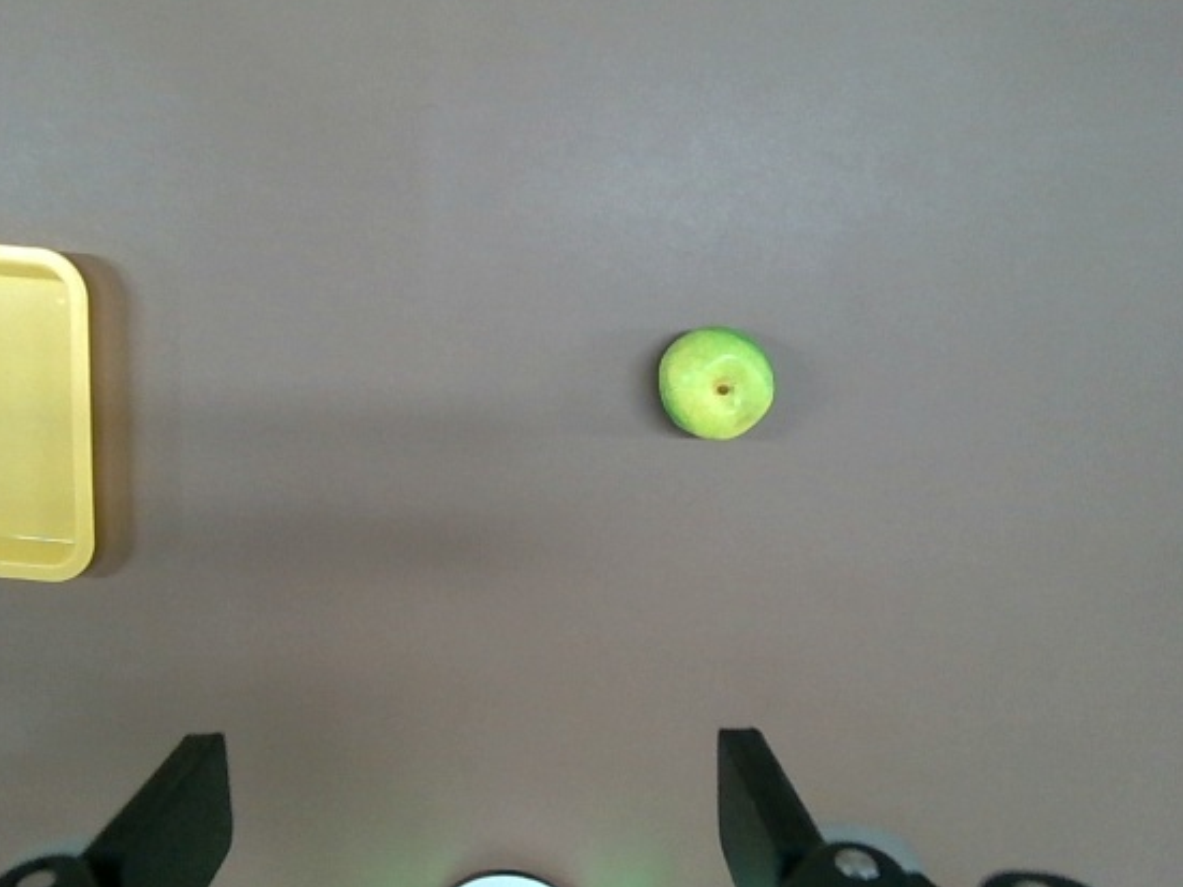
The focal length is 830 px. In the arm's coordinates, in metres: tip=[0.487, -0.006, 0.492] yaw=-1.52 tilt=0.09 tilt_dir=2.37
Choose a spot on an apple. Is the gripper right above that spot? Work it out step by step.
Apple: at (716, 385)
Spot straight below the gripper: (552, 406)
Offset right in the image ≈ 0.116 m
Offset up in the image ≈ 0.022 m
Image right, in the arm's axes = (cos(yaw), sin(yaw)) = (cos(-1.52), sin(-1.52)) = (0.051, -0.999)
Image up, in the arm's axes = (-sin(yaw), cos(yaw)) = (0.999, 0.051)
Move = offset right × image right + offset up × image up = 0.116 × (0.051, -0.999) + 0.022 × (0.999, 0.051) = (0.028, -0.115) m
Target = tip + move = (0.487, -0.006) + (0.028, -0.115) = (0.515, -0.121) m
Distance to move = √(0.028² + (-0.115)²) = 0.118 m
Lined up (within 0.02 m)? 0.118 ≥ 0.02, so no
